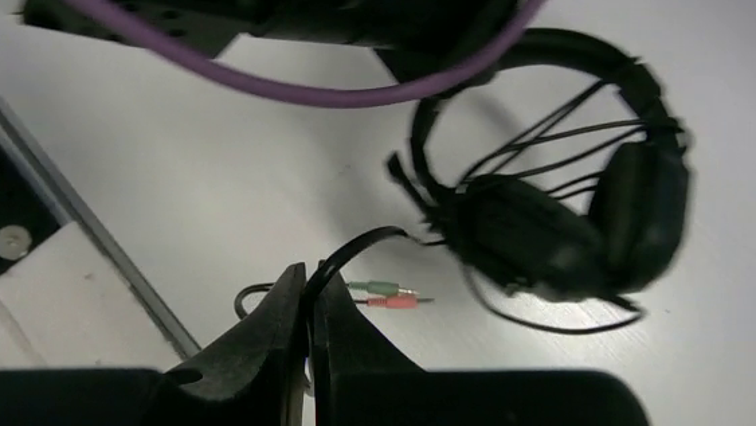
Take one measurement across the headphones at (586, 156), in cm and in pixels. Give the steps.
Physical span ≈ 15.4 cm
Endpoints: (458, 257), (661, 98)
Span in the image = √((661 − 458)² + (257 − 98)²) = 258 px
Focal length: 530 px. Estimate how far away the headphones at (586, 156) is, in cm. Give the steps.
Depth = focal length × physical span / span in the image = 530 × 15.4 / 258 = 31.6 cm
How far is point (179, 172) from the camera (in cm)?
45.4
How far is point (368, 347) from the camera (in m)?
0.087
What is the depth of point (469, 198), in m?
0.311
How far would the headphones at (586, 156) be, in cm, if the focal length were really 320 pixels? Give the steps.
Depth = focal length × physical span / span in the image = 320 × 15.4 / 258 = 19.1 cm
